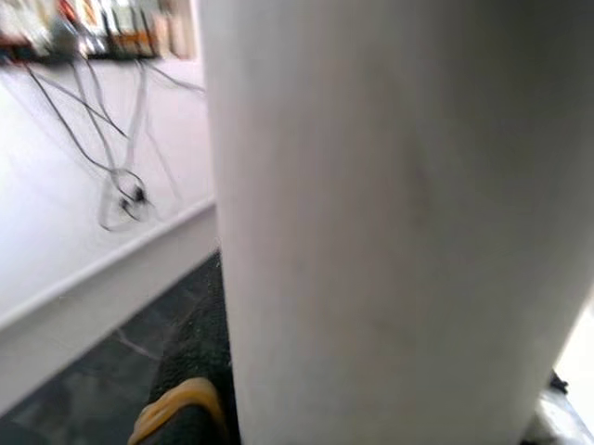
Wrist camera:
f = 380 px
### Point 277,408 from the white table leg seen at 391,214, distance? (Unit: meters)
approx. 0.039m

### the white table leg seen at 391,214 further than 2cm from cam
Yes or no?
yes

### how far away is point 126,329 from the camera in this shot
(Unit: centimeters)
approx. 29.5cm

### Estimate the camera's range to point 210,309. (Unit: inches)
approx. 2.9in

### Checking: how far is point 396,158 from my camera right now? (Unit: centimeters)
approx. 4.6cm

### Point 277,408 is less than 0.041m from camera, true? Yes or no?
no

